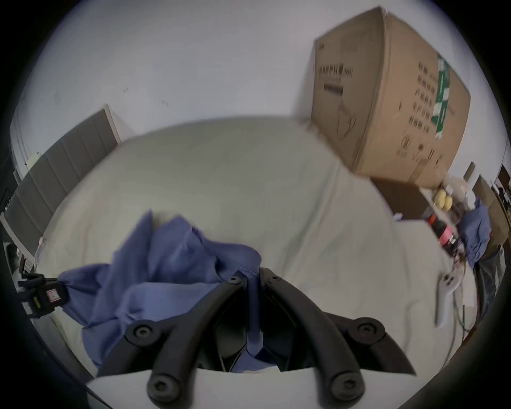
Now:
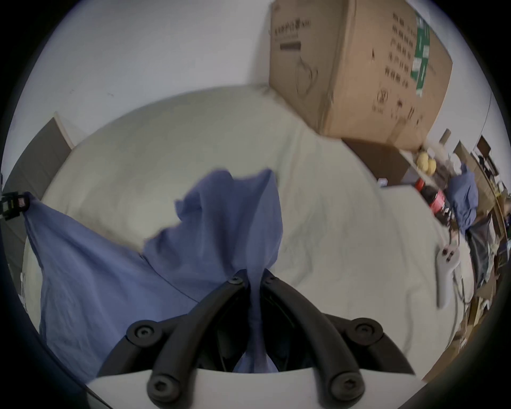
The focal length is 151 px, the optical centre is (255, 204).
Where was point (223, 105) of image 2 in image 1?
[274, 136]
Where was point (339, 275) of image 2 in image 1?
[356, 278]
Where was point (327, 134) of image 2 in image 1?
[359, 173]
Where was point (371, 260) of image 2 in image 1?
[380, 272]
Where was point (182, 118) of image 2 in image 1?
[240, 144]
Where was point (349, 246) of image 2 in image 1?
[365, 260]
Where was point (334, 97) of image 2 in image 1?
[367, 144]
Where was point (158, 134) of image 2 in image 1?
[219, 154]
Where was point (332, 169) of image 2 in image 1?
[359, 203]
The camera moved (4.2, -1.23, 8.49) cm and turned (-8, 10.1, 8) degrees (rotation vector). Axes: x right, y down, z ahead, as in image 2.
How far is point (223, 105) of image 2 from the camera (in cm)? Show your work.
Match in image 1: (274, 136)
Lens distortion: too large to triangulate
Estimated depth: about 41.9 cm
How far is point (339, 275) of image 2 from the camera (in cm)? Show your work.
Match in image 1: (356, 278)
Lens distortion: too large to triangulate
Estimated depth: about 14.5 cm
